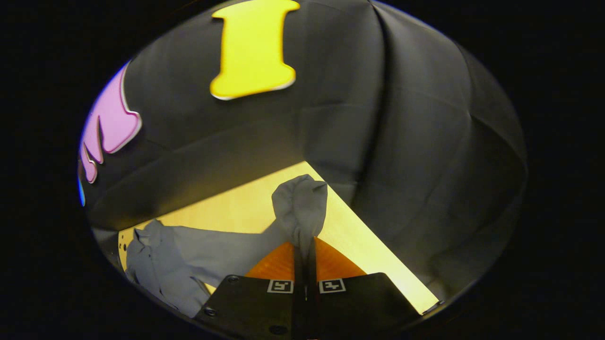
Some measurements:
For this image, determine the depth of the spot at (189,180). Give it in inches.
14.0
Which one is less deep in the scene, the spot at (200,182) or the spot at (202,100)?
spot at (202,100)
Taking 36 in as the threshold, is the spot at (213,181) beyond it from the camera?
no
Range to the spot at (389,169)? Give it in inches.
19.4
